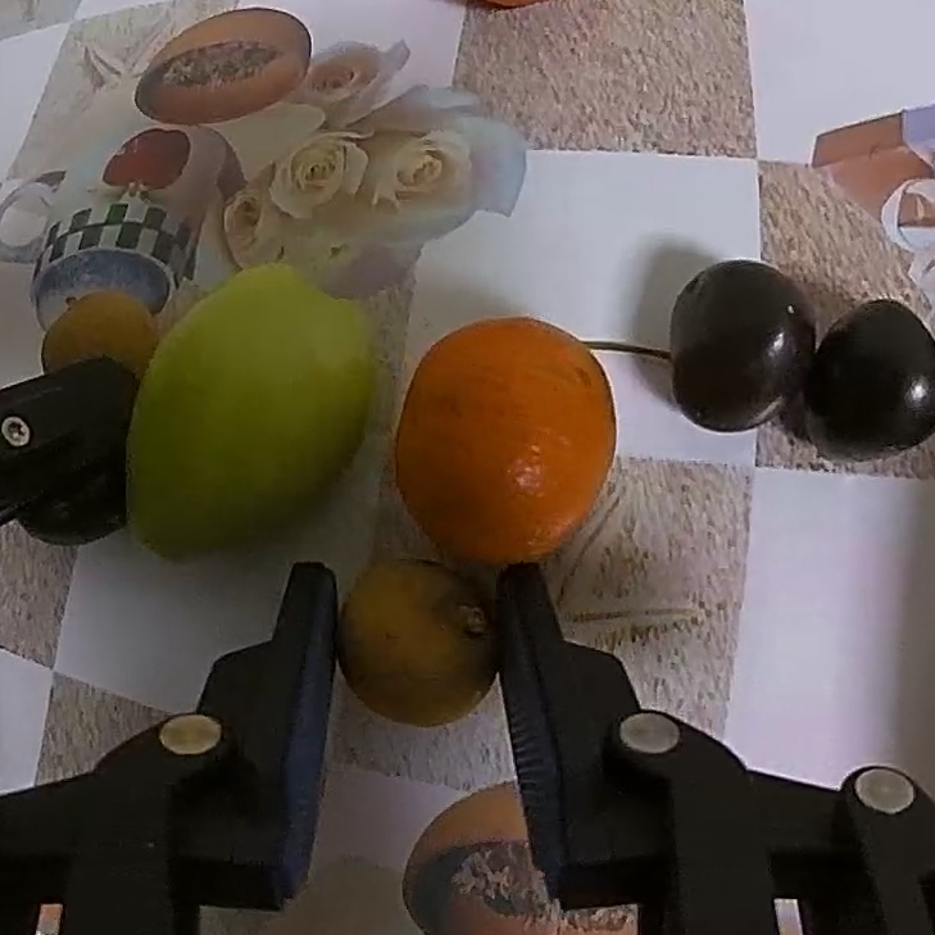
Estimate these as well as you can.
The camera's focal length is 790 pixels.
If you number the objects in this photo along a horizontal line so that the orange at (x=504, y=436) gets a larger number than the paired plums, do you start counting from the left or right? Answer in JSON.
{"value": "right"}
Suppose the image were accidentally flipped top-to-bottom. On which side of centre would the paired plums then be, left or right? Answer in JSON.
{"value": "right"}
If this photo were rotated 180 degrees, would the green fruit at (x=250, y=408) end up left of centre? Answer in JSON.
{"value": "no"}
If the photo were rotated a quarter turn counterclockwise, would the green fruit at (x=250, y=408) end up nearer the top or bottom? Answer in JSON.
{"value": "bottom"}
